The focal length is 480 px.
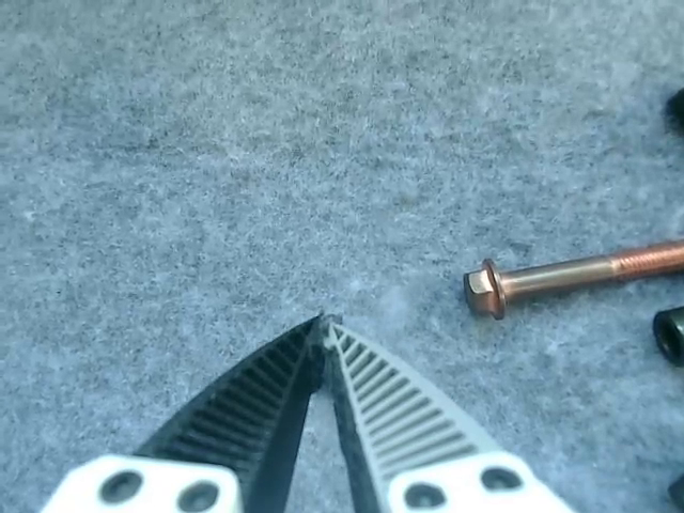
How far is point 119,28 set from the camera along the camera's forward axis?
0.206m

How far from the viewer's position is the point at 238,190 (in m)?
0.188

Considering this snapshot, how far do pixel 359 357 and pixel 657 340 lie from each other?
0.108 meters

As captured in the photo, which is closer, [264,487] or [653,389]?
[264,487]

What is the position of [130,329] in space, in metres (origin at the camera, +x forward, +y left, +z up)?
(0.189, 0.083, -0.029)

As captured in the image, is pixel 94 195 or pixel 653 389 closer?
pixel 653 389

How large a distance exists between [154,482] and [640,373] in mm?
152

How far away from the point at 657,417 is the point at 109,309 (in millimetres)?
200

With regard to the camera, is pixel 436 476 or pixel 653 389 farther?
pixel 653 389

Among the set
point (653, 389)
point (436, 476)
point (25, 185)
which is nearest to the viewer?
point (436, 476)

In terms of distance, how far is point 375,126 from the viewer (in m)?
0.182

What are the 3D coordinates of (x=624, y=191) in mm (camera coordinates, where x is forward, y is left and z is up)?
(165, -96, 22)

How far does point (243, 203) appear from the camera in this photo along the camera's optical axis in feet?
0.615

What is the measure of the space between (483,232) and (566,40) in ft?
0.249

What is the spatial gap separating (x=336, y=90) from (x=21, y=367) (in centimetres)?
16.8

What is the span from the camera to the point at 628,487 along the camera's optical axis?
0.155 m

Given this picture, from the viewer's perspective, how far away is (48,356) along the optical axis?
0.636 feet

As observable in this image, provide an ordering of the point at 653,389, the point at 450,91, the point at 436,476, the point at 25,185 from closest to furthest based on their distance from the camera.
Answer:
the point at 436,476 → the point at 653,389 → the point at 450,91 → the point at 25,185

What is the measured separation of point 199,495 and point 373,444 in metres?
0.031

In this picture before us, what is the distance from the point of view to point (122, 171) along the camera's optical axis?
0.649 feet

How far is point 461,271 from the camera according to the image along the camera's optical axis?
0.171m

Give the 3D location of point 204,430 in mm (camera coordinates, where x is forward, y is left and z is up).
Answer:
(89, 25, -32)

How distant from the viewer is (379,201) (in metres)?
0.178
